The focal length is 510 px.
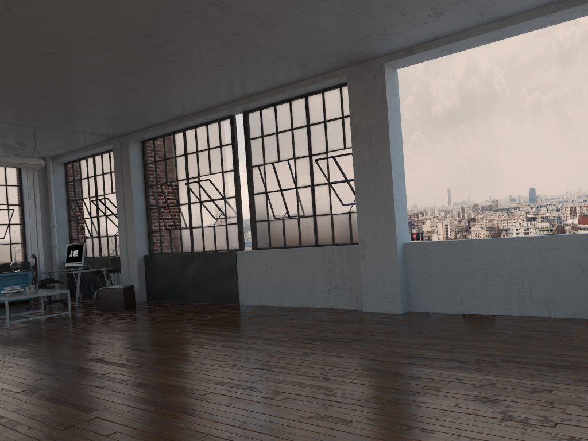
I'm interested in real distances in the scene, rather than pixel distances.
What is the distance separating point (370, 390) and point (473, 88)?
104 ft

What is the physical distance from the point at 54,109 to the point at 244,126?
2.91 metres

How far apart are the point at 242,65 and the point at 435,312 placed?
392cm

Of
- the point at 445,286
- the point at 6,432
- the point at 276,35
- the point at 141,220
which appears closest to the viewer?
the point at 6,432

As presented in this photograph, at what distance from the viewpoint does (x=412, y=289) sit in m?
6.52

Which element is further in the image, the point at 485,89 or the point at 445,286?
the point at 485,89

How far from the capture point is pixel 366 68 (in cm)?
659

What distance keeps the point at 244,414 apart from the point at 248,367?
1139mm

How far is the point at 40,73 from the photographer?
6.20m

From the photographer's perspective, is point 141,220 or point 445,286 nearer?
point 445,286

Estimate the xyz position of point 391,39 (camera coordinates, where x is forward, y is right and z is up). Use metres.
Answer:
(5.90, 1.13, 2.26)

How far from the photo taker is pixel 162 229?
1040 cm

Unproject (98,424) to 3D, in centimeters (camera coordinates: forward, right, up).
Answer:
(314, -121, -117)

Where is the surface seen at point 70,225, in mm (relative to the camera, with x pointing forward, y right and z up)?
(11986, -5267, 219)

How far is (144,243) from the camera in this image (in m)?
10.0

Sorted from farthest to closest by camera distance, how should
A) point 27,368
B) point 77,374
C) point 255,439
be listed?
1. point 27,368
2. point 77,374
3. point 255,439

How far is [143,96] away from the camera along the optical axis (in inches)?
292

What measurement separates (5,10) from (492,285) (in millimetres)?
5680

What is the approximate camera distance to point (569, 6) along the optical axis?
5129 millimetres

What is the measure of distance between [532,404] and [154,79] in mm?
5805

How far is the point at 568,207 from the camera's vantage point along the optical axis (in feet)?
86.8

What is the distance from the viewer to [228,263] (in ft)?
28.0

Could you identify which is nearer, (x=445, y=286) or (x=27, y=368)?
(x=27, y=368)
